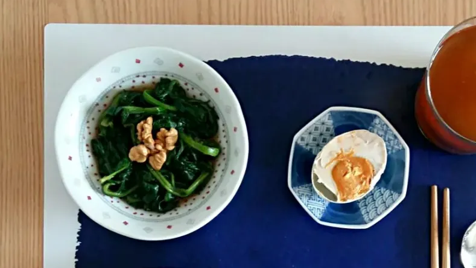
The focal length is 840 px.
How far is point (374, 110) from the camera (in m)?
0.61
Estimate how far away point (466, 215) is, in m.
0.62
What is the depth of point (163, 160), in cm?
57.4
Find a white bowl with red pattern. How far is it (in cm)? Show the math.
Position in the image: (85, 130)
Endpoints: (71, 88), (230, 200)
Size in the image = √((230 − 71)² + (200 − 88)²) = 194 px
Physical size ≈ 13.3 cm
Depth = focal length × physical size / size in the image = 840 × 13.3 / 194 = 57.6 cm
